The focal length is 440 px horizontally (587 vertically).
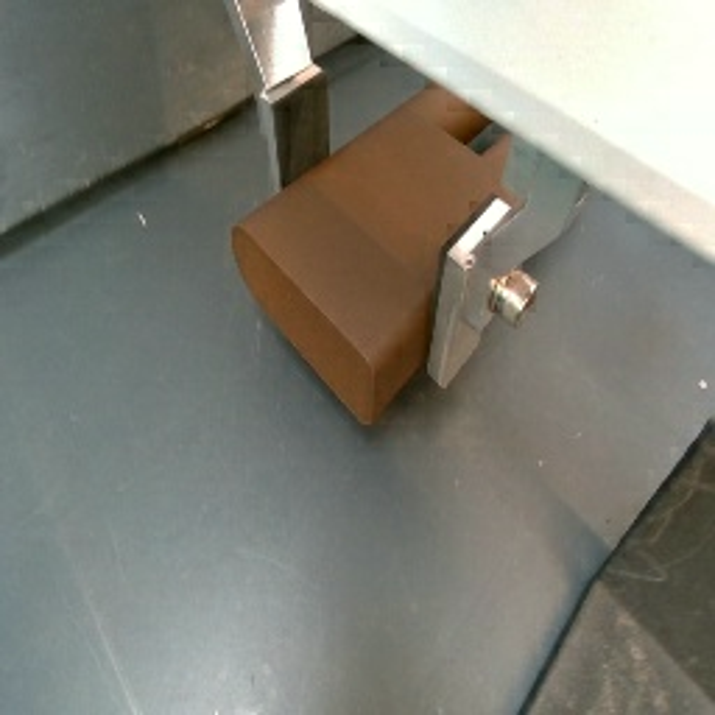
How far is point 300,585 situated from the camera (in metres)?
0.12

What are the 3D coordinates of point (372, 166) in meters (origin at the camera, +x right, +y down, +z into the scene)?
(0.008, -0.049, 0.150)

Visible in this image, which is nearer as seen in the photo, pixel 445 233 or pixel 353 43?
pixel 445 233

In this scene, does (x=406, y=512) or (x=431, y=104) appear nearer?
(x=406, y=512)

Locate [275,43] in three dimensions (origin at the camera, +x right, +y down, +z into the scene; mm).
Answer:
(-23, -74, 136)

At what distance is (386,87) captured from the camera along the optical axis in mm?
233

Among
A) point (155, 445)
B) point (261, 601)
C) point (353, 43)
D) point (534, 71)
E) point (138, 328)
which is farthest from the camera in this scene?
point (353, 43)

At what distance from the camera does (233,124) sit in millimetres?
216

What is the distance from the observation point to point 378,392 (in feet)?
0.40

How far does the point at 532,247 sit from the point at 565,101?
3.8 cm

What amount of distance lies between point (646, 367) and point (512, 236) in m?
0.09

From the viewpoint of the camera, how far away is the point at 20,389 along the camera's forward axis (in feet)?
0.48

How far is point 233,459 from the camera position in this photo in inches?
5.30

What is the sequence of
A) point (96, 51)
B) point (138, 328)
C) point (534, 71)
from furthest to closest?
point (96, 51)
point (138, 328)
point (534, 71)

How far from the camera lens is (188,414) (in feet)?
0.47

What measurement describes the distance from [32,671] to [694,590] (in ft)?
0.53

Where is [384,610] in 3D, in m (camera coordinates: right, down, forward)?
(0.009, 0.050, 0.115)

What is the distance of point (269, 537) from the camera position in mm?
124

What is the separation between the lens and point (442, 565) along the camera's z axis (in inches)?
4.75

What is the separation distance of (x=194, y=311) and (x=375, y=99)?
0.13 meters

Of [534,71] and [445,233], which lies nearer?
[534,71]

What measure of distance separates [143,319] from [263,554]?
82 millimetres
